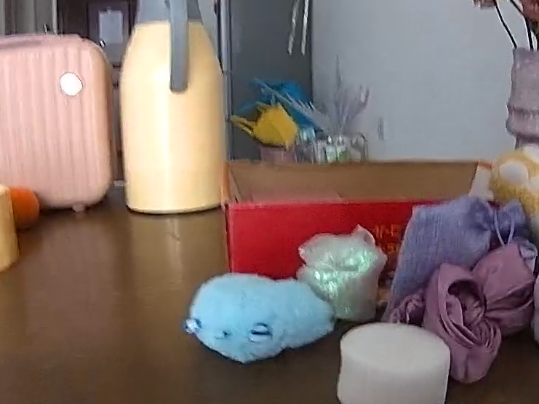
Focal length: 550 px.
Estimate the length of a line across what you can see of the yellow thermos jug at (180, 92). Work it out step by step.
True size ≈ 13.6 cm
Edges: (119, 95), (223, 90)
Apparent size = √((223 − 119)² + (95 − 90)²) = 104 px
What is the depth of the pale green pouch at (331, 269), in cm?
37.6
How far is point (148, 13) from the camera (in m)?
0.632
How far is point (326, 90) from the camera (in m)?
2.924
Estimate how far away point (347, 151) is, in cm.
227.7
